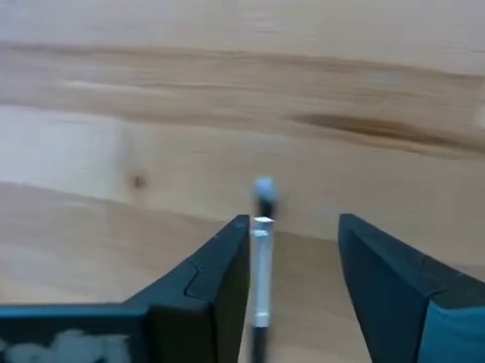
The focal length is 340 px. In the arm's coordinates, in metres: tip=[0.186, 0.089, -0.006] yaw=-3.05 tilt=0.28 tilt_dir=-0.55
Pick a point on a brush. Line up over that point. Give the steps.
Brush: pixel (262, 253)
Spot straight below the gripper: (306, 217)
Offset right in the picture ≈ -0.016 m
Offset up in the picture ≈ -0.015 m
Picture right, in the arm's axes = (cos(yaw), sin(yaw)) = (cos(-3.05), sin(-3.05)) = (-0.996, -0.091)
Picture up, in the arm's axes = (-sin(yaw), cos(yaw)) = (0.091, -0.996)
Move = offset right · picture right + offset up · picture up = -0.016 · (-0.996, -0.091) + (-0.015) · (0.091, -0.996) = (0.015, 0.016) m
Target = tip + move = (0.186, 0.089) + (0.015, 0.016) = (0.201, 0.105) m
Distance to move = √(0.015² + 0.016²) = 0.022 m
Lined up to begin with (within 0.02 m)? 0.022 ≥ 0.02, so no
